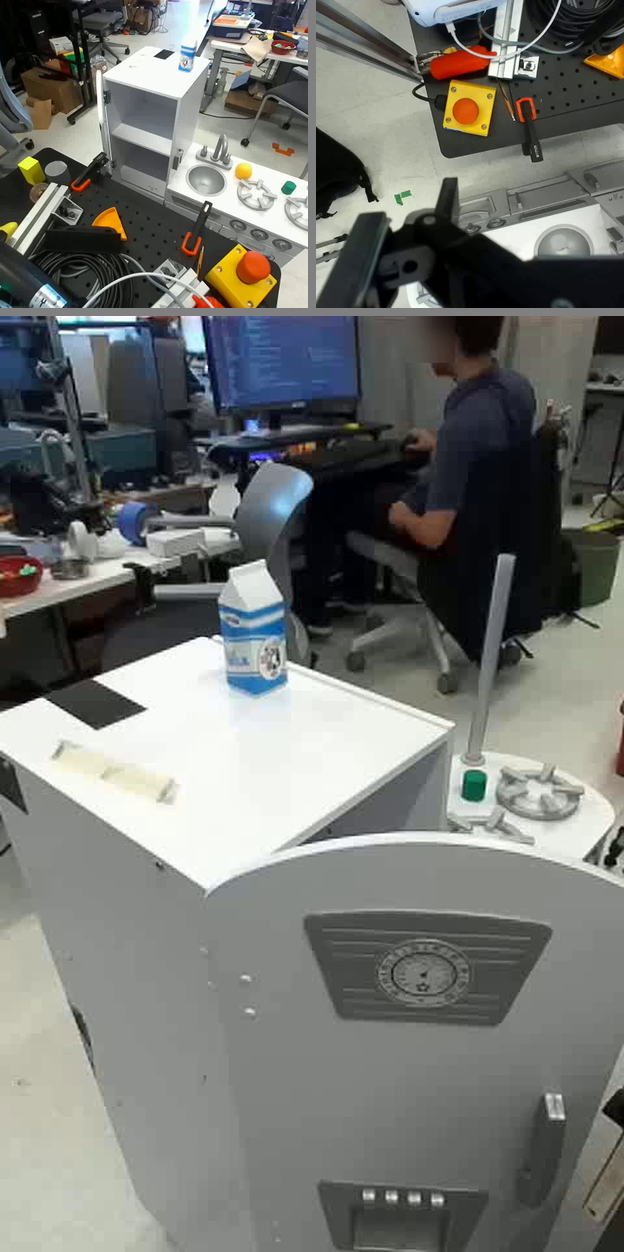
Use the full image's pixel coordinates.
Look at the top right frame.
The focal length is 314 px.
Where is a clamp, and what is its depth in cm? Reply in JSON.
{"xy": [531, 125], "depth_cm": 51.7}
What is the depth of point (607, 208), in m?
0.84
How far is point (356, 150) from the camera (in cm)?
134.1
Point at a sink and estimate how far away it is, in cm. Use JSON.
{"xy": [567, 241], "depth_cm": 86.9}
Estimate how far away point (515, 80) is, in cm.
52.4
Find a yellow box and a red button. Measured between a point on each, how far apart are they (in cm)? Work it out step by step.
Yellow box: pixel (484, 107), depth ~ 49.0 cm
Red button: pixel (466, 111), depth ~ 46.4 cm
Offset in the image plane ~ 2.9 cm
Depth offset = 49.0 - 46.4 = 2.6 cm
Distance = sqrt(offset in the image plane**2 + depth offset**2) = sqrt(2.9**2 + 2.6**2) = 3.9 cm
